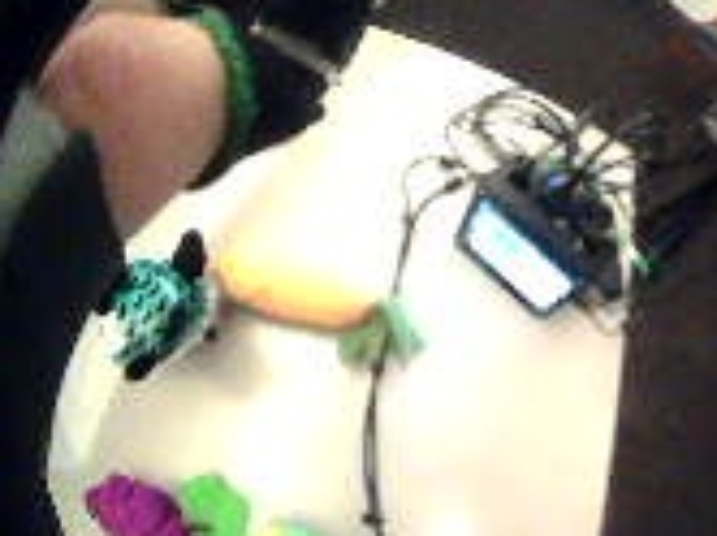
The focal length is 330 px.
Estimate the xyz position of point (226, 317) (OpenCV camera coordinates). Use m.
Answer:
(-0.137, 0.046, 0.340)

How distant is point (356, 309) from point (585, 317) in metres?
0.255

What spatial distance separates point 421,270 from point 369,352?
104 mm

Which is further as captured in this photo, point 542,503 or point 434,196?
point 434,196

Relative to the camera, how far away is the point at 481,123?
0.415 metres

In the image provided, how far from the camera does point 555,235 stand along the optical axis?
0.238 metres

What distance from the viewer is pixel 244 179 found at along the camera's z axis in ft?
1.333

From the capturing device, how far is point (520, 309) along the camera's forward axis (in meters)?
0.315

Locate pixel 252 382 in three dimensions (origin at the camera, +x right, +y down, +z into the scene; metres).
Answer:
(-0.104, 0.101, 0.304)

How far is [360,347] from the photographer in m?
0.298

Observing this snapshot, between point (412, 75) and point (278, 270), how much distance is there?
0.376 m

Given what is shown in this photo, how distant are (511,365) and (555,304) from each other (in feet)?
0.253

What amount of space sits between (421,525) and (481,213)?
0.954 feet

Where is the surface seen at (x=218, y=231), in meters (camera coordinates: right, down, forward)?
(-0.158, -0.042, 0.372)

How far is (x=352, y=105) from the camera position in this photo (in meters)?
0.453

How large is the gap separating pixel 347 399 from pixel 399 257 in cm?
15.1

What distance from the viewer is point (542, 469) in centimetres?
24.1

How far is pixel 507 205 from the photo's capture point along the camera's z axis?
0.836 feet

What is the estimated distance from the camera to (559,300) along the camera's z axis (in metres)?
0.274

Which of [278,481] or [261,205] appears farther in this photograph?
[261,205]
